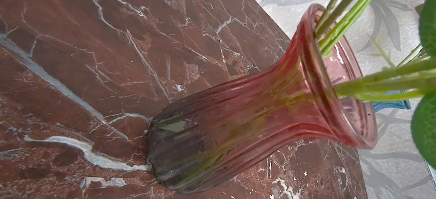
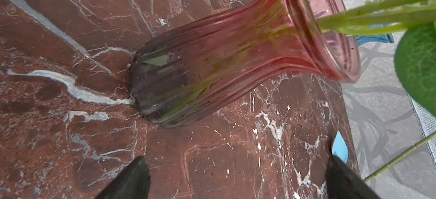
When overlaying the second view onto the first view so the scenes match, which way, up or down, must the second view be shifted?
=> down
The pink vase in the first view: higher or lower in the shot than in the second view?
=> lower
